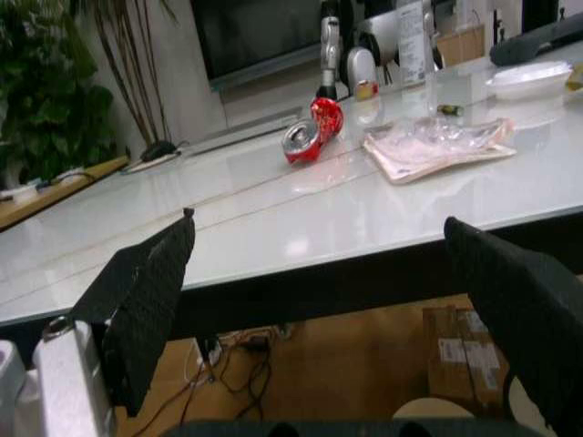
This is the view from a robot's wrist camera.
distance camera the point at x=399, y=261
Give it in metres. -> About 0.20 m.
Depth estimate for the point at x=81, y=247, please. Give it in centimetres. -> About 38 cm.
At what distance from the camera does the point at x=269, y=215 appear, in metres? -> About 0.29 m.
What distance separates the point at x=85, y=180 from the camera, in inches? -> About 54 in.
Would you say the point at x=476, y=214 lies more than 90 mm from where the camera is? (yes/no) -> Yes.
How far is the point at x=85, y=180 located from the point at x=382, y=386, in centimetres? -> About 147 cm.
